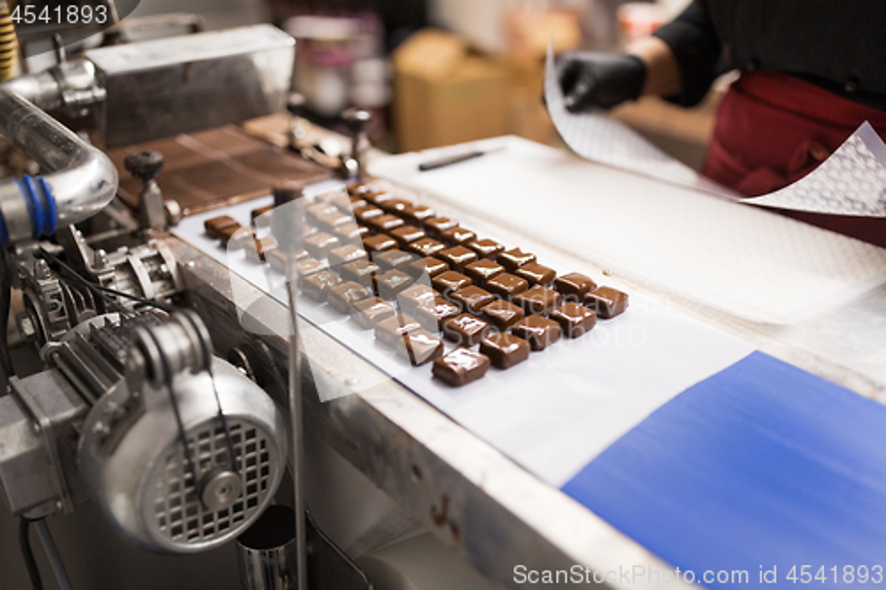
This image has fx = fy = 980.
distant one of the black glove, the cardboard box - The cardboard box
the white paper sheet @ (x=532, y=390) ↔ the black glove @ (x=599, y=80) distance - 67 cm
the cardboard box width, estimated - 34 cm
